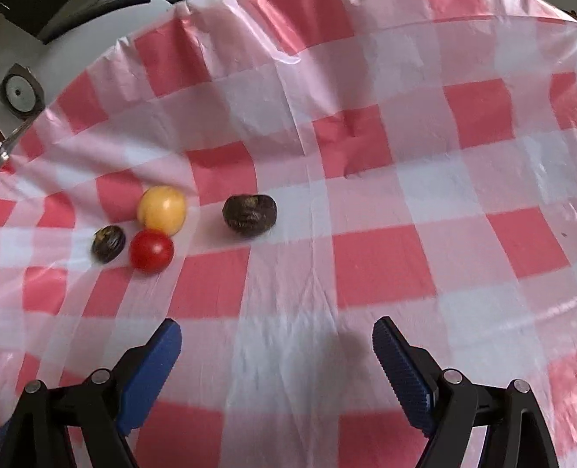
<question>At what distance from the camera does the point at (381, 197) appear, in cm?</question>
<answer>~18.5 cm.</answer>
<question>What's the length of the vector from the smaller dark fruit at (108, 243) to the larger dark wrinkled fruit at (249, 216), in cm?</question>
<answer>~16.0 cm.</answer>
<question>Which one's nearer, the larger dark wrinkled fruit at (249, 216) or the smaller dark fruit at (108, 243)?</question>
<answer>The larger dark wrinkled fruit.</answer>
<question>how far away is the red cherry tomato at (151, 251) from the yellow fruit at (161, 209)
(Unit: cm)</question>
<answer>~3.8 cm.</answer>
